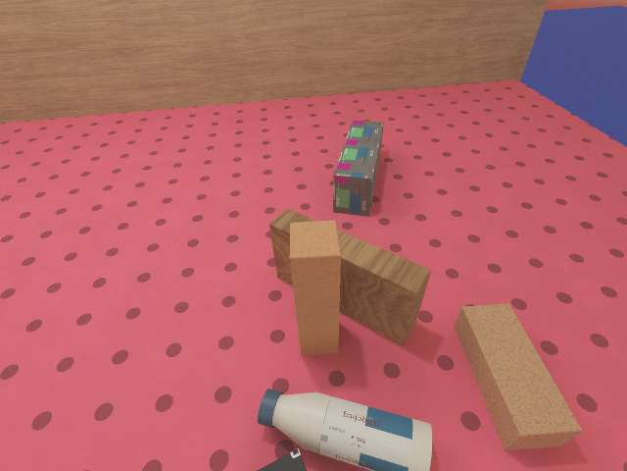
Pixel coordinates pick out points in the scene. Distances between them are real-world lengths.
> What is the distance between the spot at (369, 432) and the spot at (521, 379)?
~14.8 centimeters
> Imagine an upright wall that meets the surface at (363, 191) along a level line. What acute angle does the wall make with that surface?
~0 degrees
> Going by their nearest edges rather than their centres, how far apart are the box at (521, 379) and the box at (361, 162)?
~21.1 centimeters
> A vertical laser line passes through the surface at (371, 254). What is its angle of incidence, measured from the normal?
~0 degrees
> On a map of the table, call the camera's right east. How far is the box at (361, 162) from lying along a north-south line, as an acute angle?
~15 degrees
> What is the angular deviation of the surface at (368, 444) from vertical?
~58 degrees
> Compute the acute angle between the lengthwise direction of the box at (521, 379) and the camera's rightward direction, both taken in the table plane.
~86 degrees
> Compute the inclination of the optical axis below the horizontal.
~43 degrees
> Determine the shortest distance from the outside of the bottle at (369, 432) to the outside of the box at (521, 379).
~6.6 centimeters
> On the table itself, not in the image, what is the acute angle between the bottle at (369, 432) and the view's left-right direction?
~16 degrees
